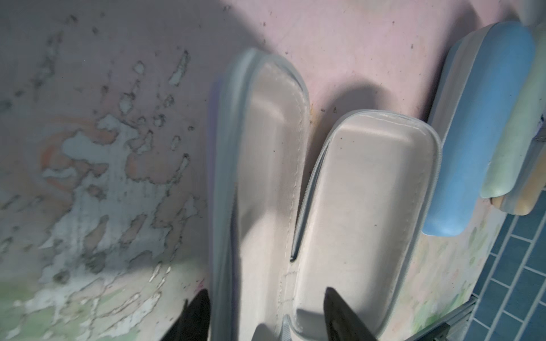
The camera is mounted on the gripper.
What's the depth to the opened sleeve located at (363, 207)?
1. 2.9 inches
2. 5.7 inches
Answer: 2. 5.7 inches
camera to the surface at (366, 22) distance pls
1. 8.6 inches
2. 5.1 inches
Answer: 2. 5.1 inches
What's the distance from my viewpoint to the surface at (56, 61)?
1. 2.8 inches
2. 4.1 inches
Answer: 1. 2.8 inches
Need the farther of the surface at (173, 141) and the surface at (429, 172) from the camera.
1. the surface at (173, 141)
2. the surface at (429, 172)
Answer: 2. the surface at (429, 172)
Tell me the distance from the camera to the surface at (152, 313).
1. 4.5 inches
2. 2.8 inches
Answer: 1. 4.5 inches
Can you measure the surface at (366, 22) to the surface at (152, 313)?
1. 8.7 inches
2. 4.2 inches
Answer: 1. 8.7 inches
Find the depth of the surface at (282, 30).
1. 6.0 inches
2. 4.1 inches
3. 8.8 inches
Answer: 2. 4.1 inches
